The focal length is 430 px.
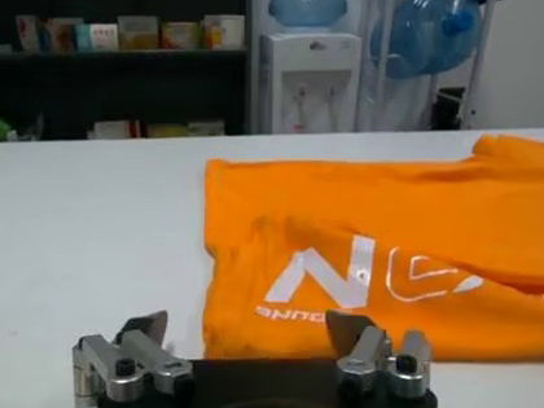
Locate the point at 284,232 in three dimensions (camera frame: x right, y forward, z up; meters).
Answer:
(0.008, 0.327, -0.022)

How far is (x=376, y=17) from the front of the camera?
1.61 m

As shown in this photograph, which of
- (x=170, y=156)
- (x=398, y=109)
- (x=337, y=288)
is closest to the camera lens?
(x=337, y=288)

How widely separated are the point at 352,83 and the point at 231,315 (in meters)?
1.35

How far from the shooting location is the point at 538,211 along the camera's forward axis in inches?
15.67

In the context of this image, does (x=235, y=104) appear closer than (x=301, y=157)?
No

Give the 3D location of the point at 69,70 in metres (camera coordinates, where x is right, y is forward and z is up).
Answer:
(-0.798, 1.623, 0.525)

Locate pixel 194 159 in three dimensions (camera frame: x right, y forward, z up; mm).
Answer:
(-96, 523, 54)

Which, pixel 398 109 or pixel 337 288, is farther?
pixel 398 109

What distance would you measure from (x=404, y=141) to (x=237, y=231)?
352 mm

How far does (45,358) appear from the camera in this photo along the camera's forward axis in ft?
0.70

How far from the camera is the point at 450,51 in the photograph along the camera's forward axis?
1426 mm

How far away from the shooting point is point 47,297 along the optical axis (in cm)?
26.2

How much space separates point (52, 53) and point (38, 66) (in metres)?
0.25

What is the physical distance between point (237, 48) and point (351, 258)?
131.7 centimetres

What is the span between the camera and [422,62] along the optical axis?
4.866ft

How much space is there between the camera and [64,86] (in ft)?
5.38

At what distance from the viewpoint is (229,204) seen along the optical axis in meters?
0.39

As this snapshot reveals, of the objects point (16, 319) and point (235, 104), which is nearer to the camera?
point (16, 319)

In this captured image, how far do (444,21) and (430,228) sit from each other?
1.22m

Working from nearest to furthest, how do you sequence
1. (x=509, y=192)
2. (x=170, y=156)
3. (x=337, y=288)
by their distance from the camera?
1. (x=337, y=288)
2. (x=509, y=192)
3. (x=170, y=156)

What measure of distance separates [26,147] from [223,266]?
0.43 m

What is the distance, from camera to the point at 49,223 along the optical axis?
0.36 meters
